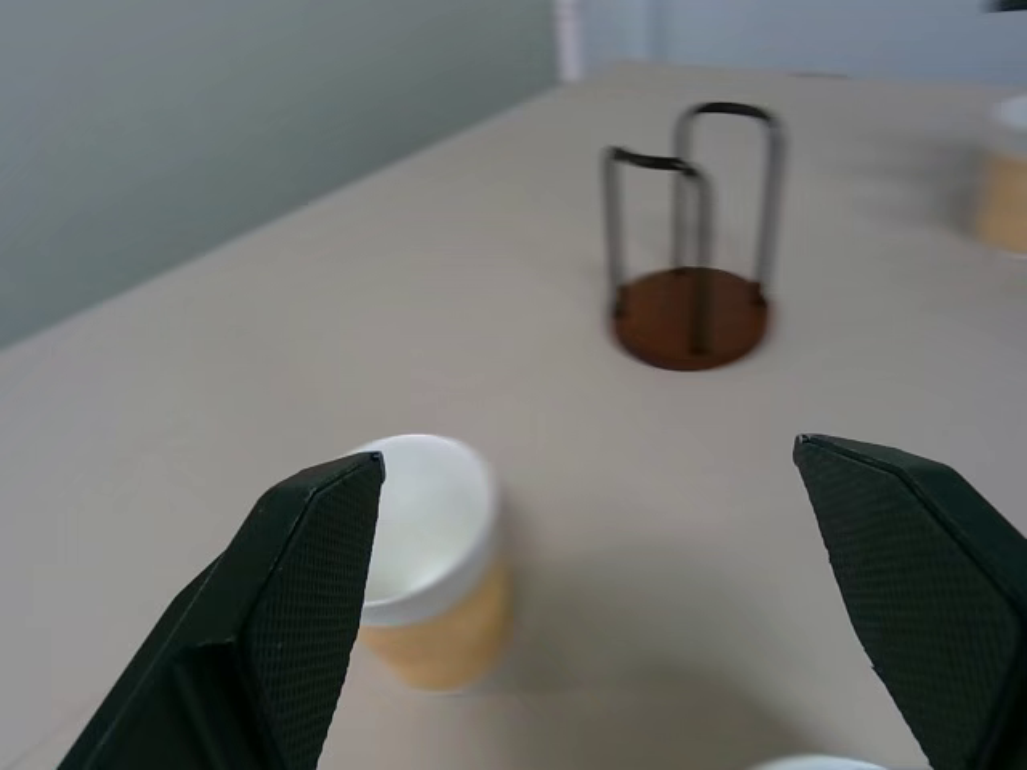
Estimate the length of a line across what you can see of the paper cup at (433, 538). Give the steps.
Physical size ≈ 10.0 cm
Edges: (433, 436), (435, 690)
Apparent size = √((435 − 433)² + (690 − 436)²) = 254 px
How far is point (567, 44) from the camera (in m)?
0.915
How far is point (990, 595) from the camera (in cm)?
6.1
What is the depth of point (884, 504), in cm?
7.9
